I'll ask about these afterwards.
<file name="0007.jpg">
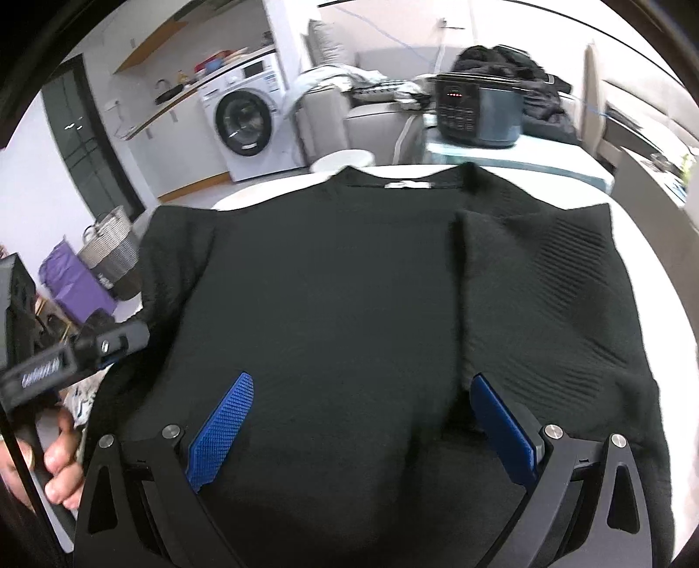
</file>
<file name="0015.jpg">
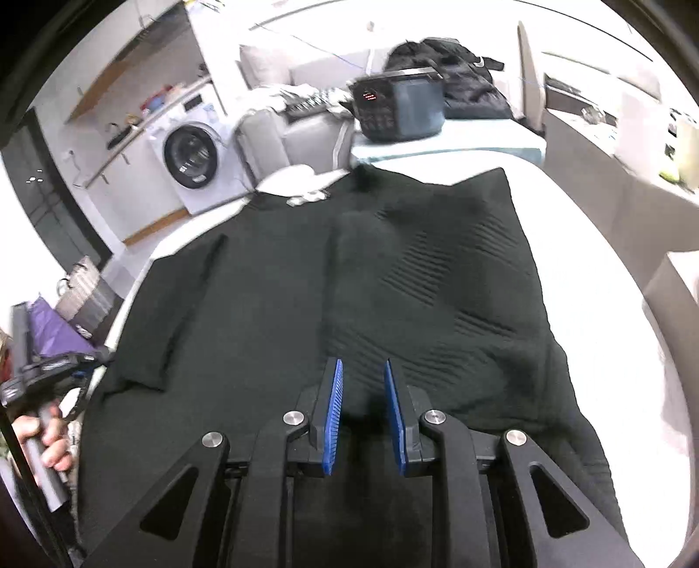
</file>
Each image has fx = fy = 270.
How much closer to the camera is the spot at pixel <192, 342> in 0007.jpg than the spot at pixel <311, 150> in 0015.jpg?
39.5 inches.

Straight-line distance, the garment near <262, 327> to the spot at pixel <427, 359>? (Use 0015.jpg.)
5.6 inches.

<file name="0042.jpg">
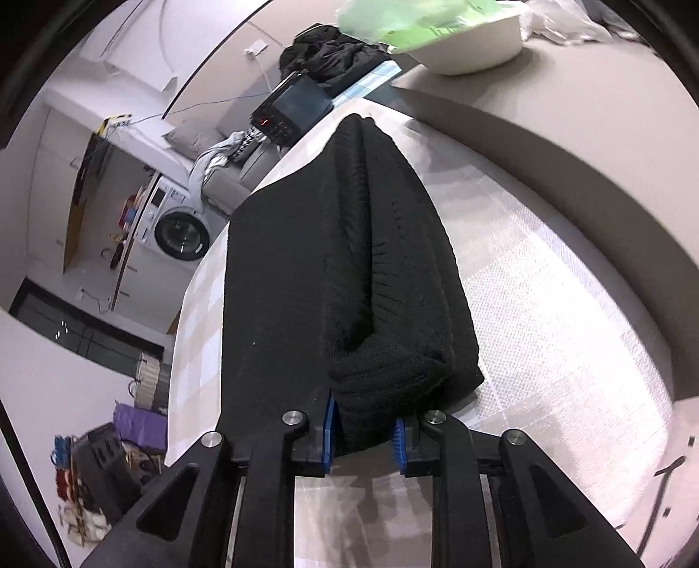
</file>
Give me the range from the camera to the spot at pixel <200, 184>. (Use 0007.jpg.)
76.8 inches.

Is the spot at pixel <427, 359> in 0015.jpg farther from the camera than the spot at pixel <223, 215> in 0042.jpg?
No.

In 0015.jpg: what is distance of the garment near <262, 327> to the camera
8.7 inches.

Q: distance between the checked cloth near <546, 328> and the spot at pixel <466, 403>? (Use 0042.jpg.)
2.4 inches.

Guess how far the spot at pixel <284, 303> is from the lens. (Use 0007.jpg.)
8.7 inches.

